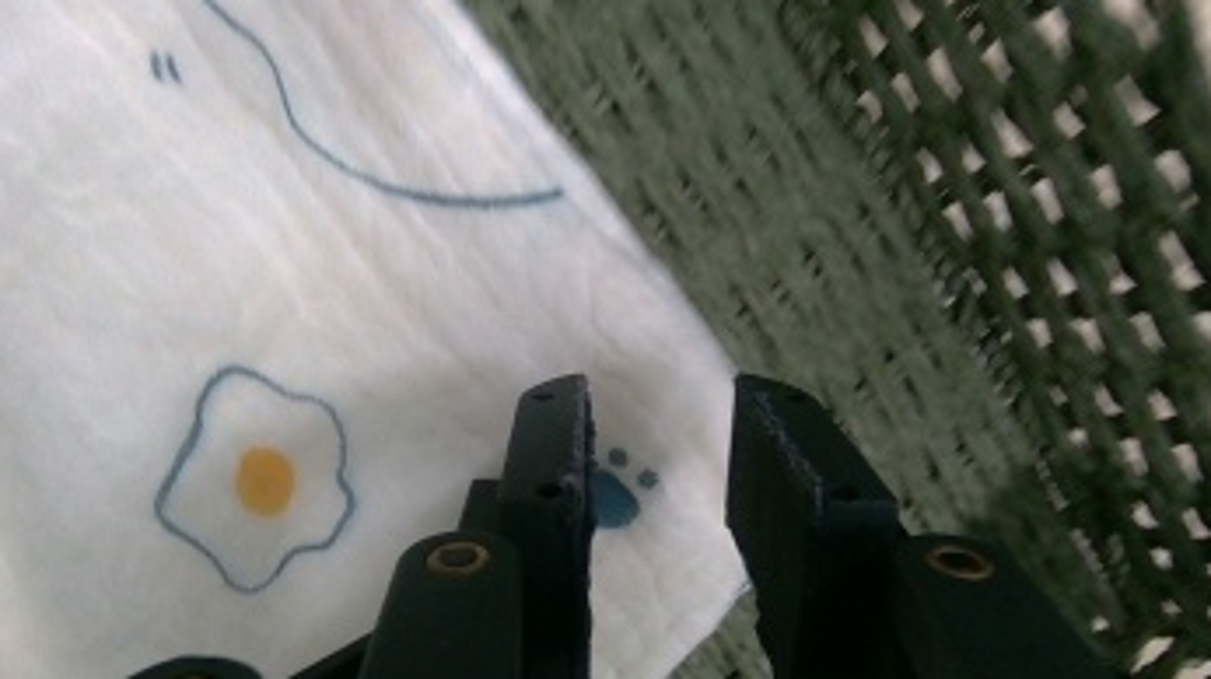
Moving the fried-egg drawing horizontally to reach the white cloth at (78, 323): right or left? left
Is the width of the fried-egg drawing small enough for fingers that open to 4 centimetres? yes
